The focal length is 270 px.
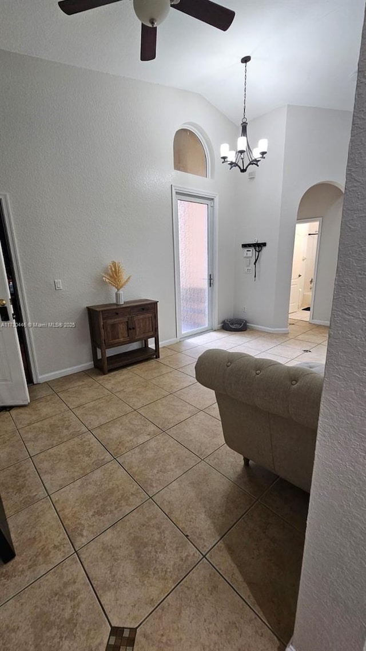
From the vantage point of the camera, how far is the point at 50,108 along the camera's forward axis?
2.85 m

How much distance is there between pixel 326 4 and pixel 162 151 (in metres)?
2.15

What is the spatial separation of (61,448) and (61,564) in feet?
2.92

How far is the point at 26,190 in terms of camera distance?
2816mm

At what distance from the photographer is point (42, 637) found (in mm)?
1047

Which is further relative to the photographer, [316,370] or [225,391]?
[316,370]

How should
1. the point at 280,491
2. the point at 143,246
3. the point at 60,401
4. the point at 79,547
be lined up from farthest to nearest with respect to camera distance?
1. the point at 143,246
2. the point at 60,401
3. the point at 280,491
4. the point at 79,547

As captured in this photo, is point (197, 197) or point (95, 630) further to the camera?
point (197, 197)

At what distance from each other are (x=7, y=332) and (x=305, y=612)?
2762mm

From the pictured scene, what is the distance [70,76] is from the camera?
9.55 ft

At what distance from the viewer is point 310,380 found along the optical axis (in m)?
1.13

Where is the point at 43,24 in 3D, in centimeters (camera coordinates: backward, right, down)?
(-238, -123, -264)

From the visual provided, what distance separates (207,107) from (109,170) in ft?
7.15

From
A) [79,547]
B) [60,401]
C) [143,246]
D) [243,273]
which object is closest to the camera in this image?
[79,547]

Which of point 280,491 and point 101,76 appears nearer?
point 280,491

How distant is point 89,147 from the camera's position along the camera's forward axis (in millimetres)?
3170

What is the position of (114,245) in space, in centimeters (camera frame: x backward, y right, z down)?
(-354, -90, -104)

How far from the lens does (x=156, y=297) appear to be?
4098mm

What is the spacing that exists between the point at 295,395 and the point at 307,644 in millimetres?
791

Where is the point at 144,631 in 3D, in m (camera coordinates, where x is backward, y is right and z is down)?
(-1.05, -0.15, 1.19)

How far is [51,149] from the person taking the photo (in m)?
2.92

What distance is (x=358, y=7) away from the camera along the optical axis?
2.61m

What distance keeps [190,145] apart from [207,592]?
16.7 ft
